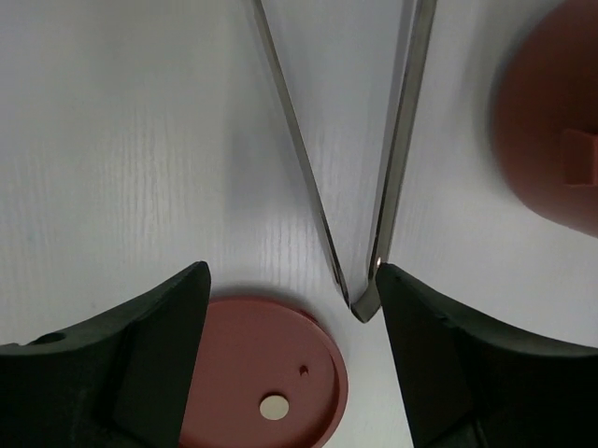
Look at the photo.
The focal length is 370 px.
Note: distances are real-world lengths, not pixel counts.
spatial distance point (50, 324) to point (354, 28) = 257 millimeters
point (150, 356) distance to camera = 92 millimeters
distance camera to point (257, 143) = 215 millimeters
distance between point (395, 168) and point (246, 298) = 127 millimeters
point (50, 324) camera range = 227 millimeters
